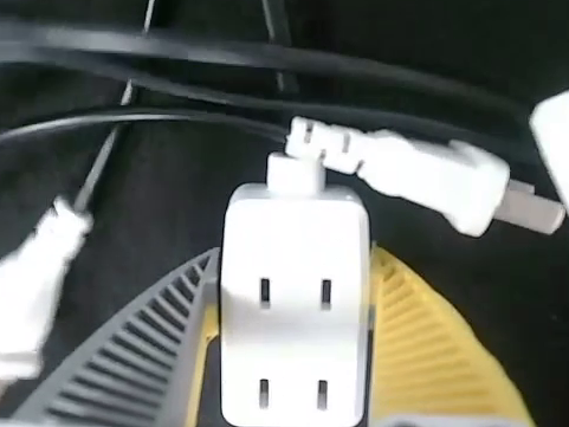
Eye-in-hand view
> Estimate how far from the lens the white outlet socket at (295, 322) is.
10.6 centimetres
> How far is the loose white plug at (431, 178) from where the picture was taken?
9.5 centimetres
> What depth would a depth sensor at the camera report for the spot at (343, 412)?
11.1 centimetres
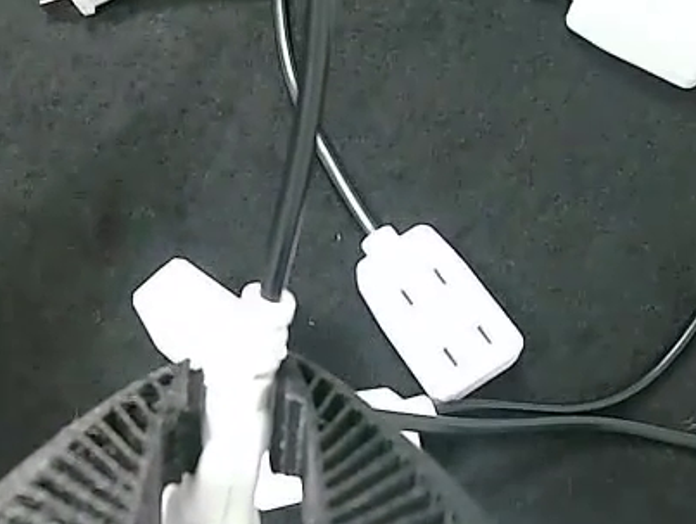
> Estimate how far from the lens the plug at (223, 469) is.
12.7 centimetres
> How far is the spot at (451, 289) from where the picture was taken?
23.4 centimetres
> What depth would a depth sensor at the camera report for the spot at (88, 56)?
28.3 centimetres
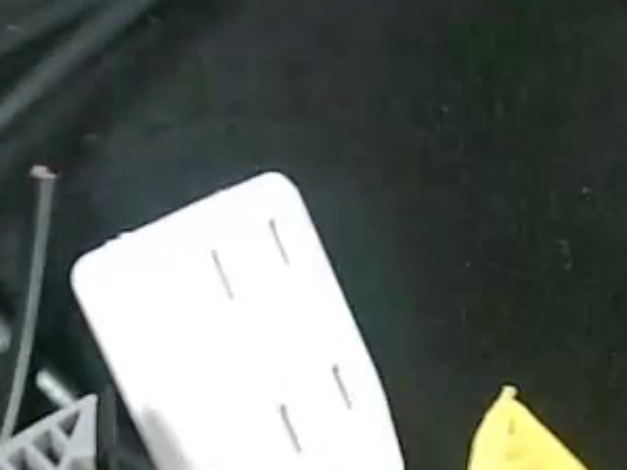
> Estimate how far from the lens the spot at (378, 36) is.
15.8 centimetres
> How far is the spot at (563, 301) from where the picture was taken?
16.0 centimetres
> What depth would a depth sensor at the camera report for the white outlet socket at (244, 366)?
12.8 centimetres
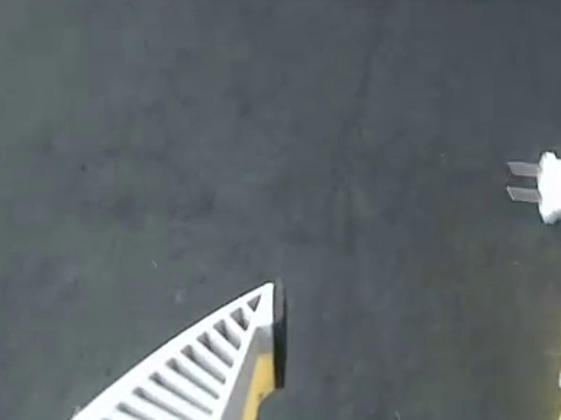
> Estimate how far from the lens the spot at (384, 354) is.
22.8 centimetres
> How far is the desk at (157, 61) from where the picture was taken?
30.4 centimetres
> What depth would a depth sensor at the camera report for the spot at (437, 5)?
29.8 centimetres
